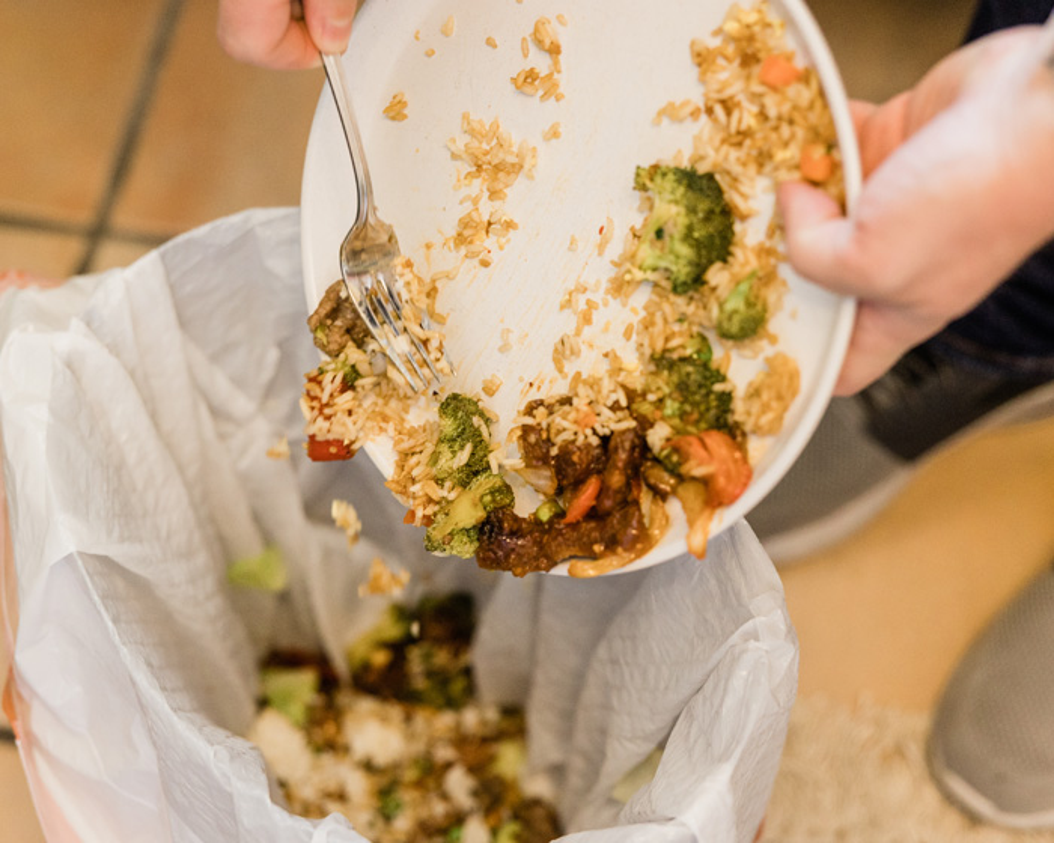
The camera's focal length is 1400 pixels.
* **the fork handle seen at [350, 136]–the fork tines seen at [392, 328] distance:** 8.3 centimeters
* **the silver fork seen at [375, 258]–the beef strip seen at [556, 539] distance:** 14.3 centimeters
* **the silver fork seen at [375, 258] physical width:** 2.4 centimeters
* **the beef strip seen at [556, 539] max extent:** 7.1 centimeters
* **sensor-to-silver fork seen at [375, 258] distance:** 59.8 centimeters
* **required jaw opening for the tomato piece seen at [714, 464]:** 2.0 centimeters
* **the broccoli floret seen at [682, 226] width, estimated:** 3.6 centimeters
